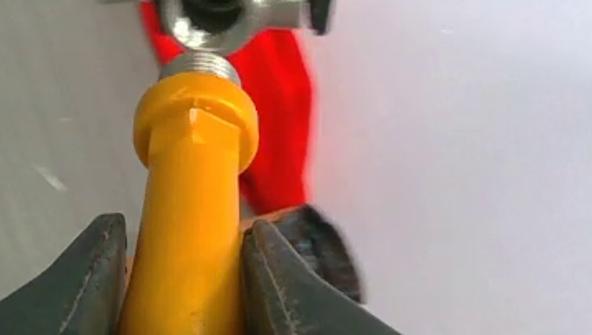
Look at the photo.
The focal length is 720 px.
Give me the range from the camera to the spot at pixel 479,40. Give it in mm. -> That's 694 mm.
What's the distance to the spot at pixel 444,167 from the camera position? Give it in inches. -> It's 28.1 in away.
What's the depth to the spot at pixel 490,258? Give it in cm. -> 71.1 cm or so.
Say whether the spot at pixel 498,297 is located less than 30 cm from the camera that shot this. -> no
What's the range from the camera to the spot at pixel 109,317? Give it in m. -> Its depth is about 0.111 m.
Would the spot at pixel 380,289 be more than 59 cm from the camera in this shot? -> yes
